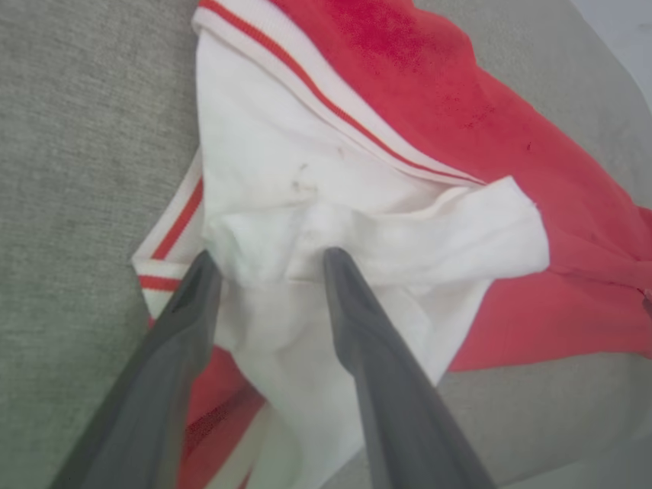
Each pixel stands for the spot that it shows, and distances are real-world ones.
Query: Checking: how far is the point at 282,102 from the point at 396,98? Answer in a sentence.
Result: Between the point at 282,102 and the point at 396,98, the distance is 62 millimetres.
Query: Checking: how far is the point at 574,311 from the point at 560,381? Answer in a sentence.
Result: Between the point at 574,311 and the point at 560,381, the distance is 53 millimetres.
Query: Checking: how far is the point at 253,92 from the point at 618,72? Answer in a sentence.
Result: Between the point at 253,92 and the point at 618,72, the distance is 472 millimetres.
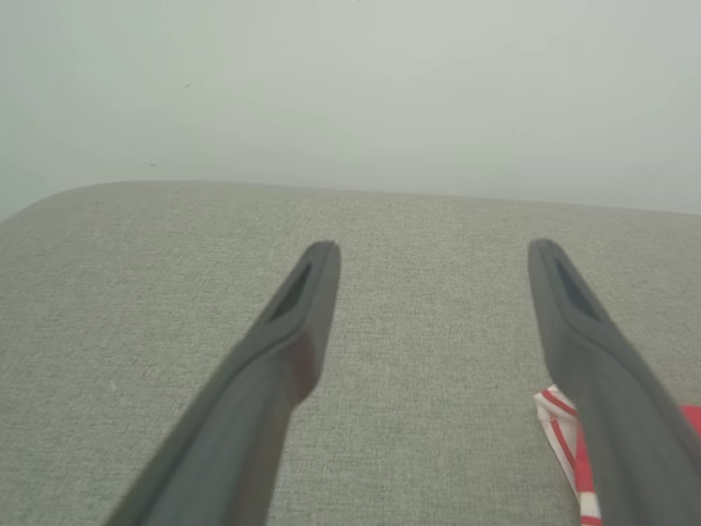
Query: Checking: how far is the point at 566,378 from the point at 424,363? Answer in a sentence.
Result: Between the point at 566,378 and the point at 424,363, the distance is 216 millimetres.
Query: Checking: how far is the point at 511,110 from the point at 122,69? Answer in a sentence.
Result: Between the point at 511,110 and the point at 122,69, the distance is 485 millimetres.
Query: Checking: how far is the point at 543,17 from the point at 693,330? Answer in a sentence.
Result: Between the point at 543,17 and the point at 693,330, the distance is 396 millimetres.
